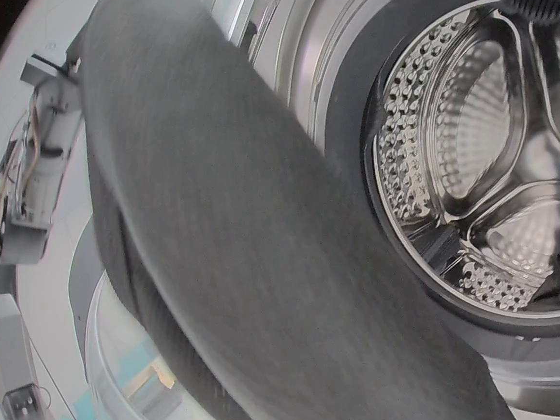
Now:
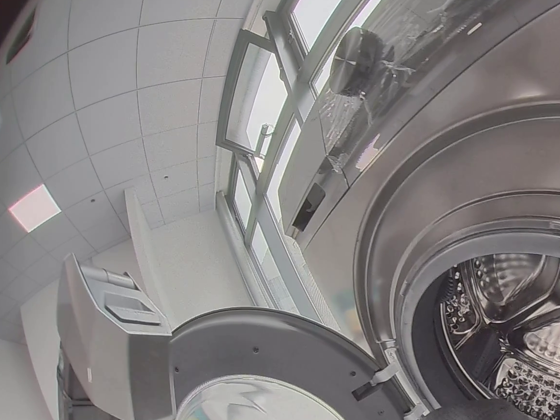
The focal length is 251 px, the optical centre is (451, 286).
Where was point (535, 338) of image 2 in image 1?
[498, 238]
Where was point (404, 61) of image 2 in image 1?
out of view
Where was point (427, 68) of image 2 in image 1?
out of view
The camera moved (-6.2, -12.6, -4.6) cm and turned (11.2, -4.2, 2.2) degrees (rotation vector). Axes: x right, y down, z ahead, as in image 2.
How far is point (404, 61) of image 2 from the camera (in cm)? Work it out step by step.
Match in image 1: out of view, so can't triangulate
Depth by eye ≈ 13.3 cm
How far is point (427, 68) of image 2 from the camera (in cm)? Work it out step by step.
Match in image 1: out of view, so can't triangulate
Depth by eye ≈ 13.1 cm
